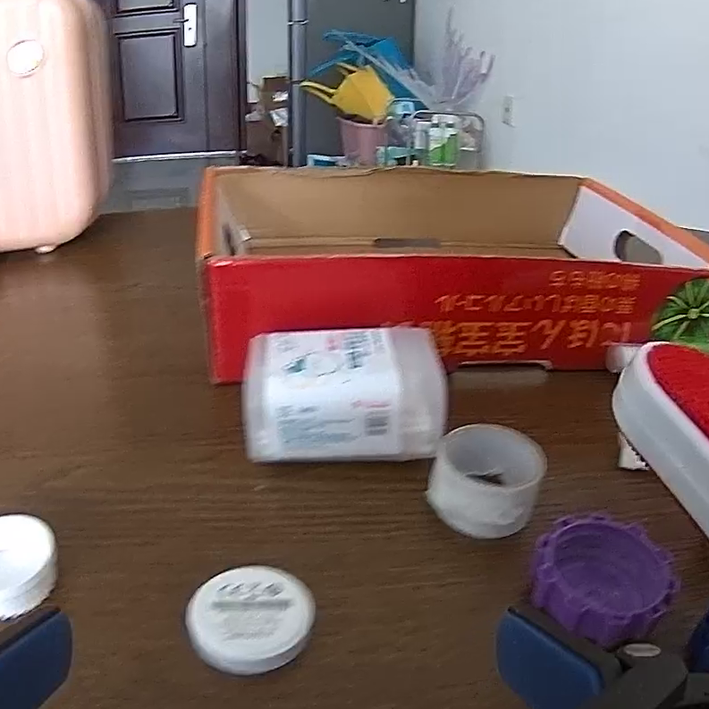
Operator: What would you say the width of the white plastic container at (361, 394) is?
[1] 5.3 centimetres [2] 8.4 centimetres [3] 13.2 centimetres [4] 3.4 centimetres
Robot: [2]
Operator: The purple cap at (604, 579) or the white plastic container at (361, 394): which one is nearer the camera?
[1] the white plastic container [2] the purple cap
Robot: [2]
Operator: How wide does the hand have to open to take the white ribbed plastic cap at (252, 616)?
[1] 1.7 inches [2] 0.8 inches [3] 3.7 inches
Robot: [1]
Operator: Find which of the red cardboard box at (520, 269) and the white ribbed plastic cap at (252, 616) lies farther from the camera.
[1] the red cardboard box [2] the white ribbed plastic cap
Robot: [1]
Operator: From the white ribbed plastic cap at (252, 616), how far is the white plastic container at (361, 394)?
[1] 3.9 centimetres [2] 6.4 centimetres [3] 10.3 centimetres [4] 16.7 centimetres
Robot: [3]
